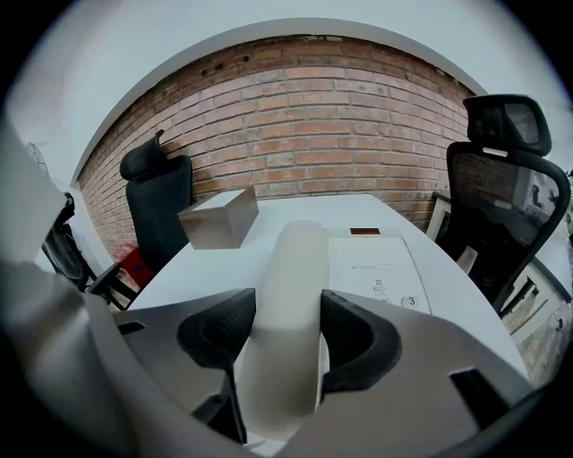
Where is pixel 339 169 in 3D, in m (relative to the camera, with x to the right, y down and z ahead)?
(0.219, -0.235, 0.529)

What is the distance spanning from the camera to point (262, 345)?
0.071 metres

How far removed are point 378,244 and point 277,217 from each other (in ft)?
1.003

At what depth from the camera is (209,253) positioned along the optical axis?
278 mm

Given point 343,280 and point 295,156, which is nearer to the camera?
point 343,280

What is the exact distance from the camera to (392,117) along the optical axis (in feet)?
1.318

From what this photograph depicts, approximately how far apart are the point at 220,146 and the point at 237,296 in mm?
629

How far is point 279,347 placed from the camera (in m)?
0.069

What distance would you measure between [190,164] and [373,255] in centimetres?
64.4

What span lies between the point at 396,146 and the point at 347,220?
1.564ft

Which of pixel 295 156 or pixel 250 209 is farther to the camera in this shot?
pixel 295 156

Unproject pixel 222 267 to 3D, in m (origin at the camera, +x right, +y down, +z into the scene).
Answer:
(-0.125, 0.080, 0.238)

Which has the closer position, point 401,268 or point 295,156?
point 401,268

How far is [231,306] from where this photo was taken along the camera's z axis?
67mm

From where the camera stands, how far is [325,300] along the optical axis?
0.085 metres

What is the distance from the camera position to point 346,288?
0.111 meters

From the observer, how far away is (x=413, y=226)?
27.8cm

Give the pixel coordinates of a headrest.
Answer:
(508, 124)

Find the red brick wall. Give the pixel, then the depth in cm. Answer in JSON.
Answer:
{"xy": [314, 125], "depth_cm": 45.7}
